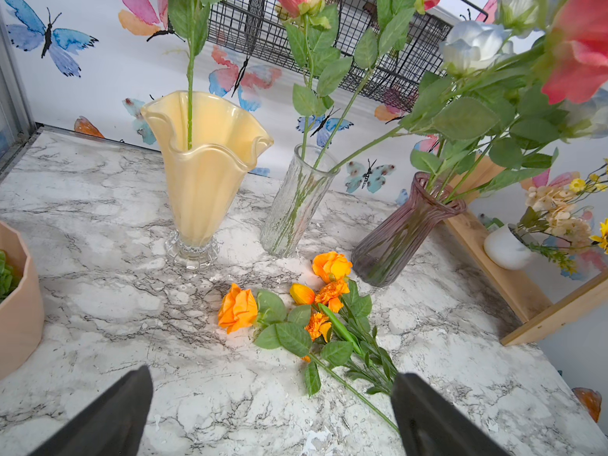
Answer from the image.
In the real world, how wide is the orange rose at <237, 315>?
Something like 5.2cm.
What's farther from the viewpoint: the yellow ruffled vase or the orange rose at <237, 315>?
My answer is the orange rose.
